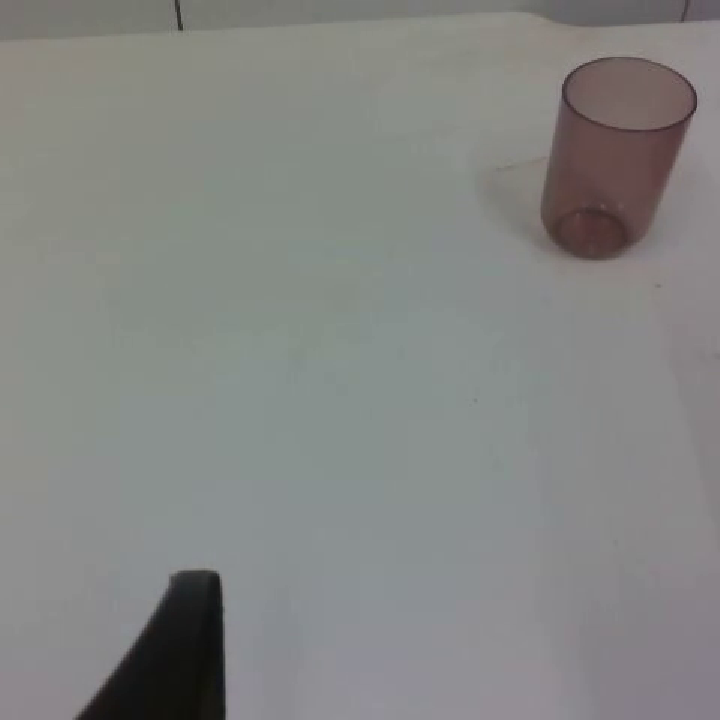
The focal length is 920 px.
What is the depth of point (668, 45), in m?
0.700
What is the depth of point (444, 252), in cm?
56.9
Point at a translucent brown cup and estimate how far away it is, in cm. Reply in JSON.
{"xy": [627, 108], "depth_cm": 53.7}
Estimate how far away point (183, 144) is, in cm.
66.1
